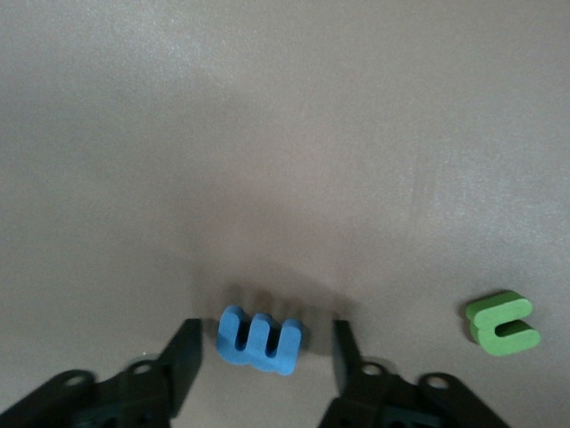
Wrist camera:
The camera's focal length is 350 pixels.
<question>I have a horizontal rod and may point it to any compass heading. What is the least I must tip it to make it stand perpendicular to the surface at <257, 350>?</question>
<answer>84 degrees.</answer>
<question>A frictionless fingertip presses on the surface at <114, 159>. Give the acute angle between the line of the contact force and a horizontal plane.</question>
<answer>90 degrees.</answer>
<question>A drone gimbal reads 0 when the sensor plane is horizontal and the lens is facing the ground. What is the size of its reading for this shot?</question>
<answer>9 degrees.</answer>
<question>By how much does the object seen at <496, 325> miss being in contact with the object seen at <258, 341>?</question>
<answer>7.1 cm.</answer>
